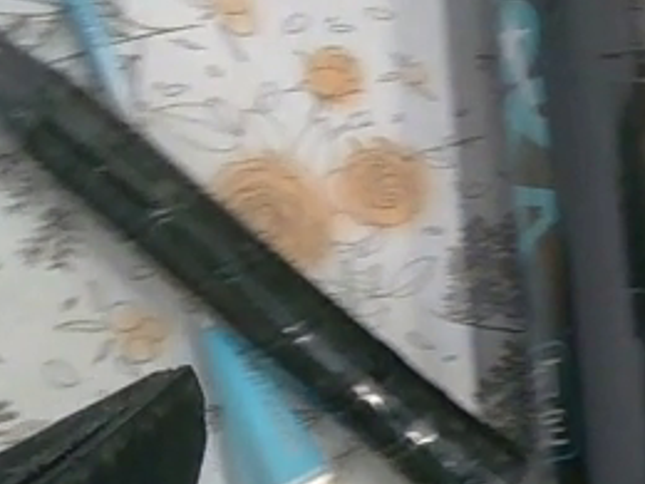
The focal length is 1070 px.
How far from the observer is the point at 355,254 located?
33.4 cm

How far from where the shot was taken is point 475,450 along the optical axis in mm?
284

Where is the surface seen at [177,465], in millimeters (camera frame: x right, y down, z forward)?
(-18, 29, 144)

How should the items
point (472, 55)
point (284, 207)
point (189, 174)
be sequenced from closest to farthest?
1. point (189, 174)
2. point (284, 207)
3. point (472, 55)

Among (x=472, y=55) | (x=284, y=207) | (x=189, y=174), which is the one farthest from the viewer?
(x=472, y=55)

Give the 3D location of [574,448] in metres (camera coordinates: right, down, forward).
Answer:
(0.072, 0.059, 0.296)

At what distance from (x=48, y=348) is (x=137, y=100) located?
0.252 feet

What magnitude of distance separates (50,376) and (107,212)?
0.151ft

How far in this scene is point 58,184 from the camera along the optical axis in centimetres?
28.7

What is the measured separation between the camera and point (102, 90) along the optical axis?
1.044ft

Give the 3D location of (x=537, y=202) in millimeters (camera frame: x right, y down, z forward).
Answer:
(66, -12, 323)

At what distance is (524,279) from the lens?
1.069 ft

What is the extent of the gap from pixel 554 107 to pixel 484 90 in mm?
49

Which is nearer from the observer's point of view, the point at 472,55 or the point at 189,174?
the point at 189,174

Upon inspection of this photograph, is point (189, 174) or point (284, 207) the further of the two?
point (284, 207)

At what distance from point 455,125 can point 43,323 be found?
0.147 meters

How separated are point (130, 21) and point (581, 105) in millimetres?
137

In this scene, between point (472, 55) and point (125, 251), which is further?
point (472, 55)

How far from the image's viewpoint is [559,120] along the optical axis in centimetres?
32.4

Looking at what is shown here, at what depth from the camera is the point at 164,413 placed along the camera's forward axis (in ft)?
0.450

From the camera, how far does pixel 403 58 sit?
0.362 m

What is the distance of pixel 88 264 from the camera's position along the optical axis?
0.998 feet
